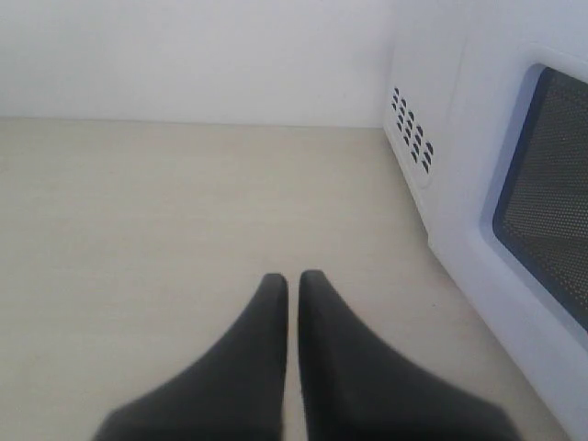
### I wonder if the surface at (266,18) is further away from the camera than the surface at (582,136).
Yes.

### What's the depth to the surface at (136,393) in metres? Round it.
0.31 m.

### Looking at this photo, what's the depth of the surface at (67,295) in metres? Round it.
0.38 m.

### Let me know the depth of the surface at (268,262). [metres] Round it.
0.43 m.

